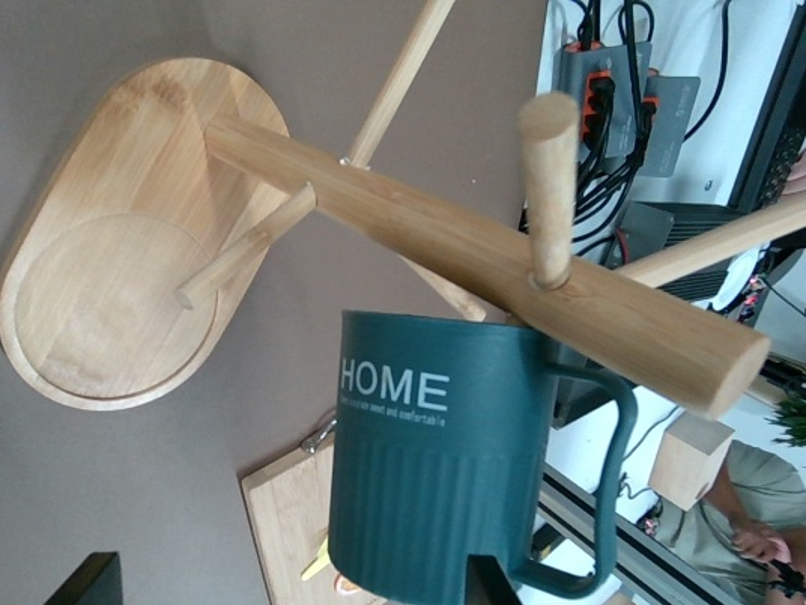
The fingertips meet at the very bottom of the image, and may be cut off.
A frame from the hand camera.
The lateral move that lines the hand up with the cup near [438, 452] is two inches to the right.
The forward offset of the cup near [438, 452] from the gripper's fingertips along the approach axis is one inch.
